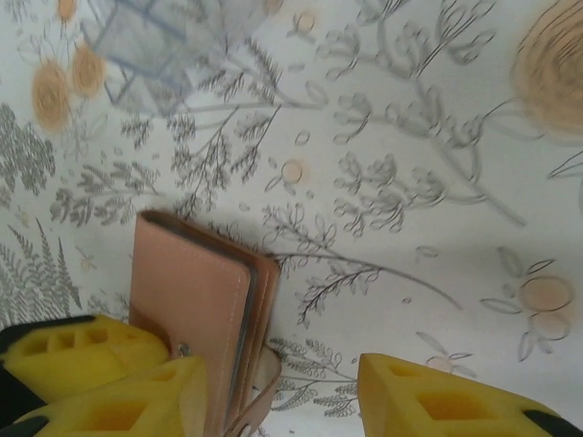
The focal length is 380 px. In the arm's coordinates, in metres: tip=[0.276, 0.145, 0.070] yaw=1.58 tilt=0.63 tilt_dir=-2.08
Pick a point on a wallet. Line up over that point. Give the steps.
Wallet: pixel (202, 290)
Where the gripper would land: (363, 304)
Offset right in the image ≈ -0.058 m
Offset up in the image ≈ 0.004 m
Image right, in the arm's axes = (cos(yaw), sin(yaw)) = (cos(1.58), sin(1.58)) = (-0.009, 1.000)
Image up, in the arm's axes = (-sin(yaw), cos(yaw)) = (-1.000, -0.009)
Move = offset right × image right + offset up × image up = -0.058 × (-0.009, 1.000) + 0.004 × (-1.000, -0.009) = (-0.003, -0.058) m
Goal = tip + move = (0.276, 0.145) + (-0.003, -0.058) = (0.273, 0.087) m
Length of the move = √((-0.003)² + (-0.058)²) = 0.058 m
Already lined up (within 0.02 m)? 0.058 ≥ 0.02, so no
